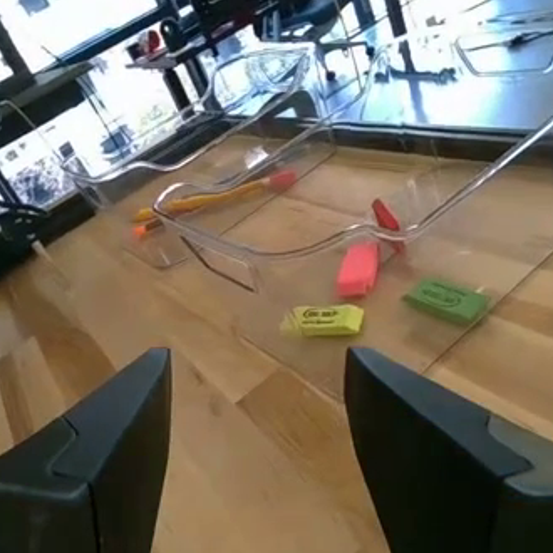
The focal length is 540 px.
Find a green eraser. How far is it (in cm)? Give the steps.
Pixel: (446, 300)
Edges: (413, 290), (481, 313)
Span in pixels = √((481 - 413)² + (313 - 290)²) = 72 px
Actual span ≈ 4.3 cm
Distance from the camera = focal length × actual span / span in pixels = 540 × 4.3 / 72 = 32.2 cm
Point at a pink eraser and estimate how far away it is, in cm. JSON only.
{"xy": [357, 275], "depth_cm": 36.6}
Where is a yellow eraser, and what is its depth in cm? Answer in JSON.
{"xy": [312, 322], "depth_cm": 34.2}
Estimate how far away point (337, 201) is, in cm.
47.5
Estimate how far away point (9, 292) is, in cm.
62.9
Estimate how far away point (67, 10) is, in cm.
277.1
